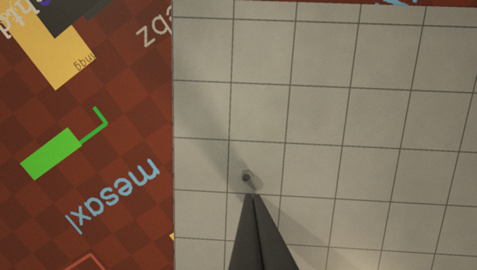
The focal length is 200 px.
Lining the jaws up with the nut requires a translation of 0.5 centimetres to the left and 1.8 centimetres up.
Lining the jaws up with the point at (x=97, y=221) requires a translation of 13.0 centimetres to the left and 2.1 centimetres down.
Lining the jaws up with the point at (x=156, y=258) requires a translation of 8.2 centimetres to the left and 5.5 centimetres down.
